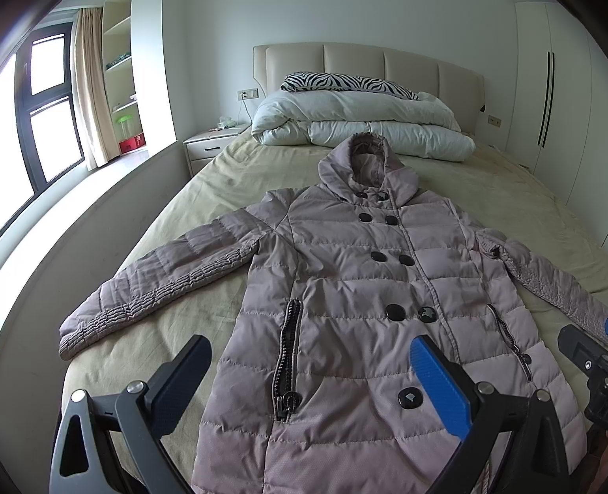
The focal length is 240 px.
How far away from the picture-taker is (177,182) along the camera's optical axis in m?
1.576

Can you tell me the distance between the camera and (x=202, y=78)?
150.8 cm

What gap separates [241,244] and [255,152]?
61.7 cm

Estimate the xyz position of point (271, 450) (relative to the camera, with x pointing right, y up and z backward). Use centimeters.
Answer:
(-3.0, -17.9, -15.5)

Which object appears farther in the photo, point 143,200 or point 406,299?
point 143,200

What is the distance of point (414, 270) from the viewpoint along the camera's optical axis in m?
0.336

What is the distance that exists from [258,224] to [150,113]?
1.745 metres

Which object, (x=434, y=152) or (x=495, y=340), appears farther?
(x=434, y=152)

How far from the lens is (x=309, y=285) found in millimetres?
315

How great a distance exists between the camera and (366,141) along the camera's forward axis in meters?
0.657

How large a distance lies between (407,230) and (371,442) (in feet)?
1.155

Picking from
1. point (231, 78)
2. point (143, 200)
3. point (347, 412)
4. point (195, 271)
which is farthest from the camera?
point (231, 78)

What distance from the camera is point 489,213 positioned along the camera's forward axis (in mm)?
528

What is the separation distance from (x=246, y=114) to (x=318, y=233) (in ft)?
5.845

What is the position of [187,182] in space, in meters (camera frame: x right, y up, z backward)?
(-0.925, 0.527, -1.703)

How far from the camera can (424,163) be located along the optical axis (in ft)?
2.669

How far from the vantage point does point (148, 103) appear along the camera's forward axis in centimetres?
130.7
